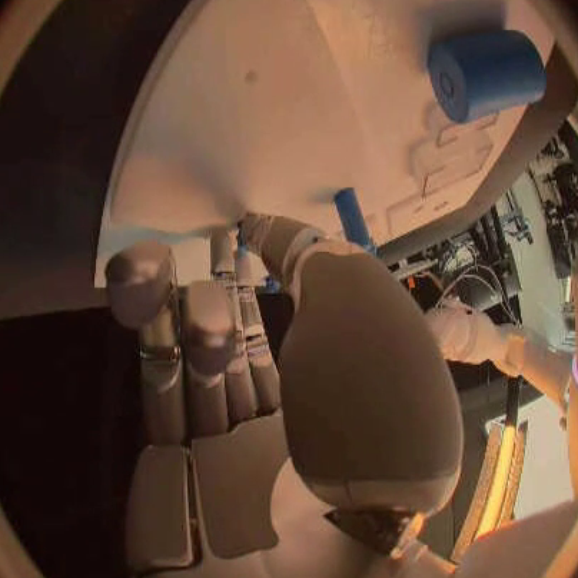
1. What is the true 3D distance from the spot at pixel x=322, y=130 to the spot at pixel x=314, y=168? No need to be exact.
about 26 mm
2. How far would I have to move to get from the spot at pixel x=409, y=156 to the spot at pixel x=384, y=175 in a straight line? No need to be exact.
about 26 mm
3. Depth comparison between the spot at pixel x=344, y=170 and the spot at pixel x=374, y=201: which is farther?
the spot at pixel x=374, y=201
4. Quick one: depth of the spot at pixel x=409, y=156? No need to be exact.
about 125 mm
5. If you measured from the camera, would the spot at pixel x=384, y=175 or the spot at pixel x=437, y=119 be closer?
the spot at pixel x=437, y=119
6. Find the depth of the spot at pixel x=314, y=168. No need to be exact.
about 117 mm
